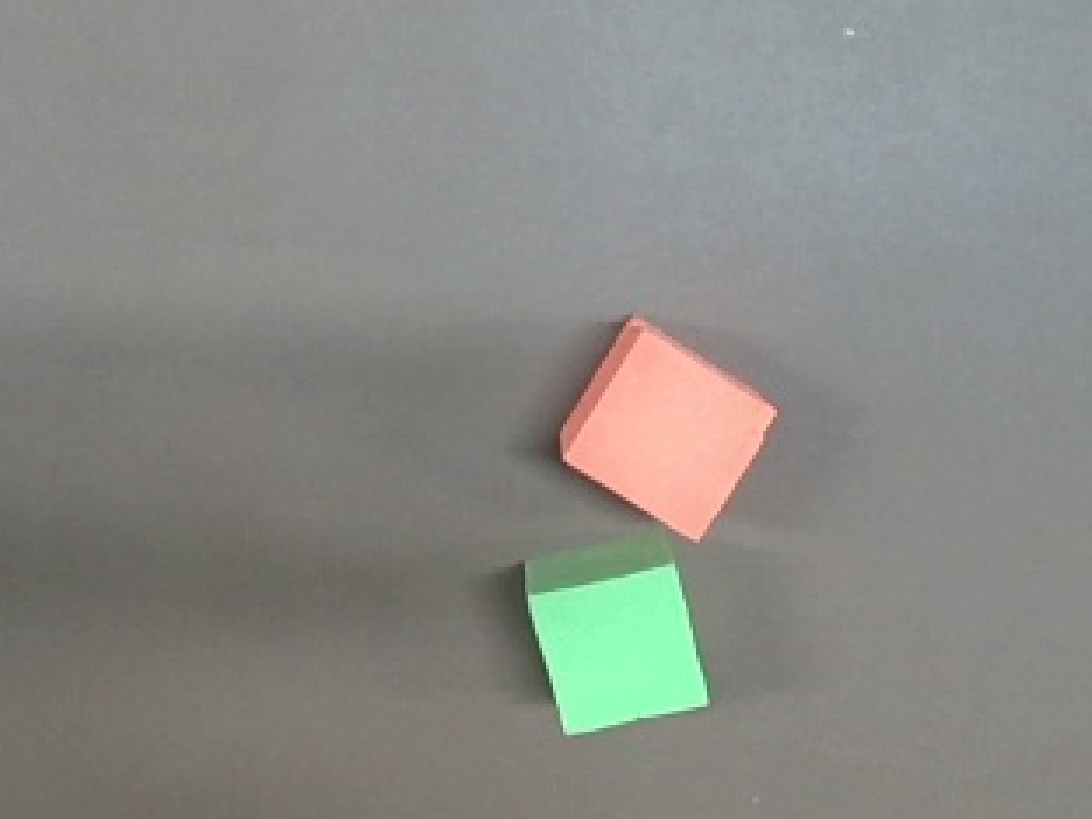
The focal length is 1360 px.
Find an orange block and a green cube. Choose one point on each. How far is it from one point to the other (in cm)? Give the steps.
Orange block: at (670, 428), depth: about 51.2 cm
Green cube: at (607, 603), depth: about 52.6 cm
Gap in the image plane: about 7.1 cm
Depth gap = 52.6 - 51.2 = 1.4 cm
Total distance = sqrt(gap in the image plane^2 + depth gap^2) = sqrt(7.1^2 + 1.4^2) = 7.2 cm
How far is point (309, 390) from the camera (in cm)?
57.6
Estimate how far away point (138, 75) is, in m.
0.557
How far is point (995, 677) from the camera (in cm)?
57.9
